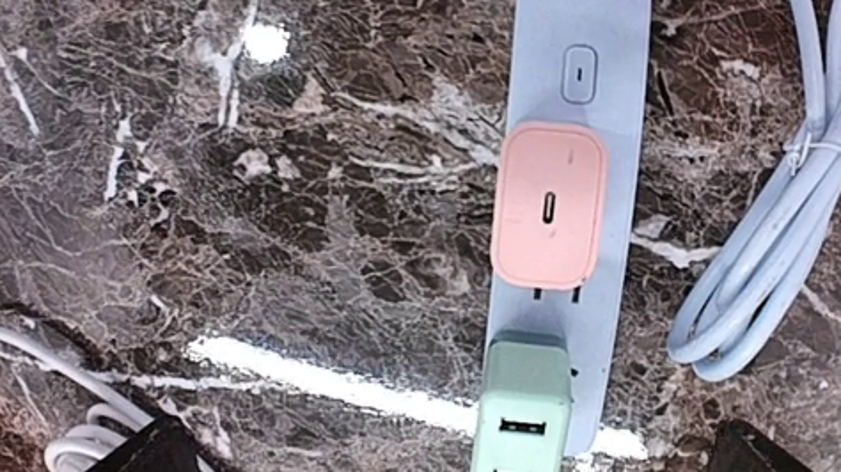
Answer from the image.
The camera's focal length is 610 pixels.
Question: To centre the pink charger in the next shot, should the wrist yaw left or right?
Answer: right

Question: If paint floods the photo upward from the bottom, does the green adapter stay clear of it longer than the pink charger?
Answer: no

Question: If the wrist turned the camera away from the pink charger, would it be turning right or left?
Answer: left

